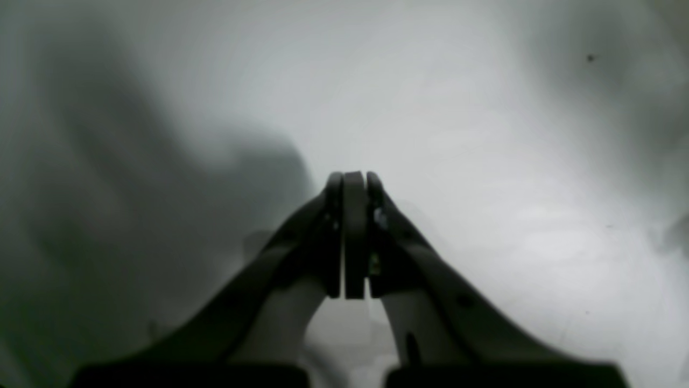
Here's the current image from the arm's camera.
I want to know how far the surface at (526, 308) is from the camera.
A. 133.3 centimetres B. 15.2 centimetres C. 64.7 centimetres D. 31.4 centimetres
B.
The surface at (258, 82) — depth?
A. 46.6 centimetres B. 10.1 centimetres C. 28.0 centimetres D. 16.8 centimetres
D.
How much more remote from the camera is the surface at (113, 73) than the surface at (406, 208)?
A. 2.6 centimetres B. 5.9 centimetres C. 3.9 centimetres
A.
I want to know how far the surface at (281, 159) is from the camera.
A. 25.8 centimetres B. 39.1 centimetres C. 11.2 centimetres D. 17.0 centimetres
D.
